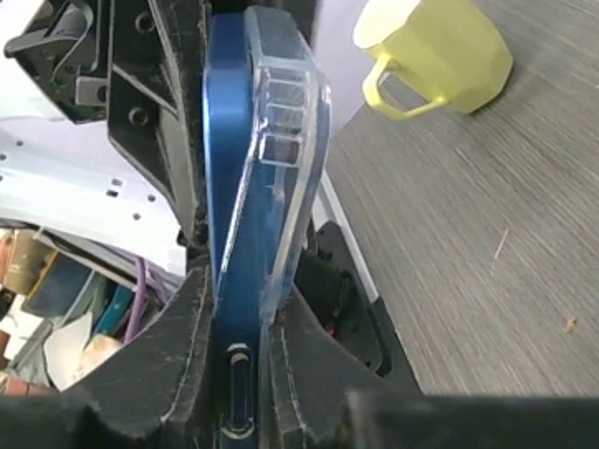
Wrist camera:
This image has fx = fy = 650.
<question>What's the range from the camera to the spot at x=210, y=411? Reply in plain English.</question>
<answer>The camera is separated from the spot at x=210, y=411 by 10.4cm.</answer>
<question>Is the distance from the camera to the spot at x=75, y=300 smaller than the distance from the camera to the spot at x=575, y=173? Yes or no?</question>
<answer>no</answer>
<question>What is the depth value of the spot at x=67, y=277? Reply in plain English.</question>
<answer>From the lens, the spot at x=67, y=277 is about 87.0cm away.</answer>
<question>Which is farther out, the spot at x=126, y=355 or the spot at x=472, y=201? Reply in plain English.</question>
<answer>Of the pair the spot at x=126, y=355 and the spot at x=472, y=201, the one farther out is the spot at x=472, y=201.</answer>
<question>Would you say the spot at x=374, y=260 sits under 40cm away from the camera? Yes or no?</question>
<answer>no</answer>
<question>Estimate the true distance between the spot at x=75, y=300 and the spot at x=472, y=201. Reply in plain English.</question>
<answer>The 3D distance between the spot at x=75, y=300 and the spot at x=472, y=201 comes to 60.2cm.</answer>
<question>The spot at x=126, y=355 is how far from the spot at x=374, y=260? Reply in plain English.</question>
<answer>The straight-line distance between the spot at x=374, y=260 and the spot at x=126, y=355 is 47.2cm.</answer>
